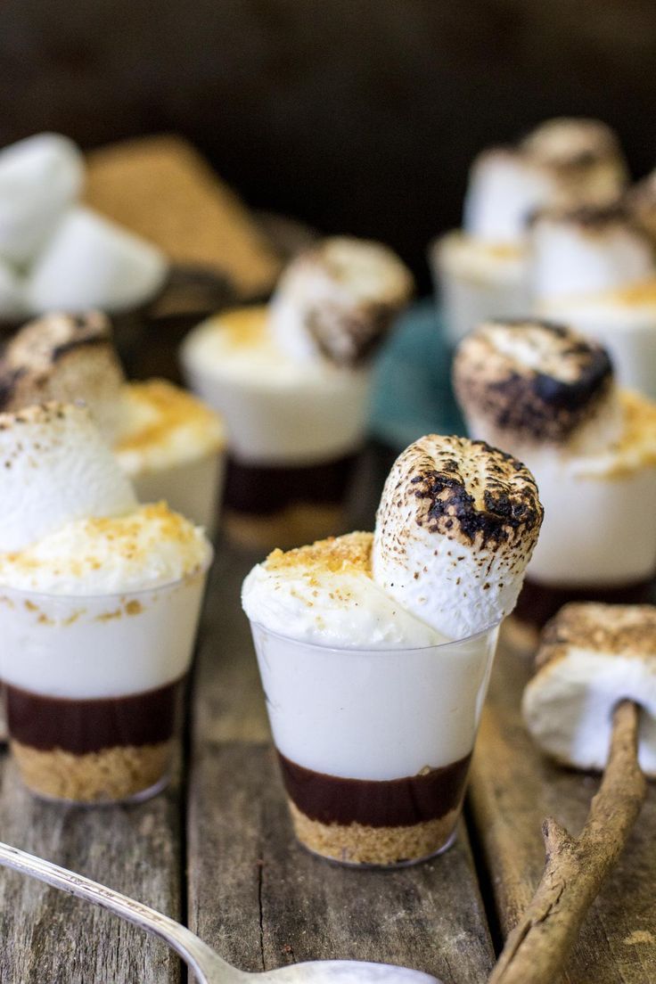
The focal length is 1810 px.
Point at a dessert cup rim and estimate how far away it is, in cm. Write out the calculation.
Location: (379, 647)
Endpoints: (253, 626), (499, 626)
Apparent size = 499 − 253 = 246 px
Real size ≈ 4.6 cm
Distance = focal length × real size / apparent size = 1810 × 4.6 / 246 = 33.8 cm
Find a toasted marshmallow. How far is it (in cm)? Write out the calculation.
Location: (455, 532)
Endpoints: (447, 636), (462, 438)
Apparent size = √((462 − 447)² + (636 − 438)²) = 199 px
Real size ≈ 3.7 cm
Distance = focal length × real size / apparent size = 1810 × 3.7 / 199 = 33.7 cm
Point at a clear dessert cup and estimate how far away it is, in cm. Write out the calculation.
Location: (374, 741)
Endpoints: (364, 651), (387, 865)
Apparent size = √((387 − 364)² + (865 − 651)²) = 215 px
Real size ≈ 4.2 cm
Distance = focal length × real size / apparent size = 1810 × 4.2 / 215 = 35.4 cm
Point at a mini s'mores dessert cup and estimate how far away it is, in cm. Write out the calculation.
Location: (392, 651)
Endpoints: (328, 857), (460, 438)
Apparent size = √((460 − 328)² + (857 − 438)²) = 439 px
Real size ≈ 8.4 cm
Distance = focal length × real size / apparent size = 1810 × 8.4 / 439 = 34.6 cm
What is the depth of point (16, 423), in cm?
36.8
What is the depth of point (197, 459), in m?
0.447
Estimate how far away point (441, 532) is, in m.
0.335
